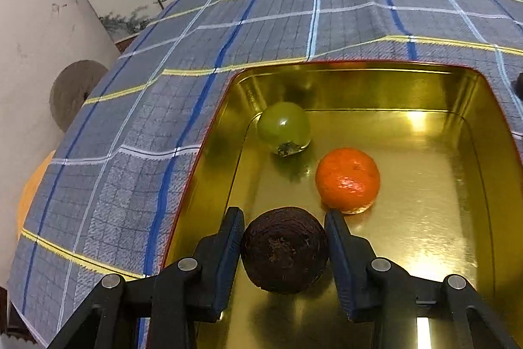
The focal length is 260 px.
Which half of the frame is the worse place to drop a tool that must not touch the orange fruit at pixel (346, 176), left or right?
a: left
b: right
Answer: b
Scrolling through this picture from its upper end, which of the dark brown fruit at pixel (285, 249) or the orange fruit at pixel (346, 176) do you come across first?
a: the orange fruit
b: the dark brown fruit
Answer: a
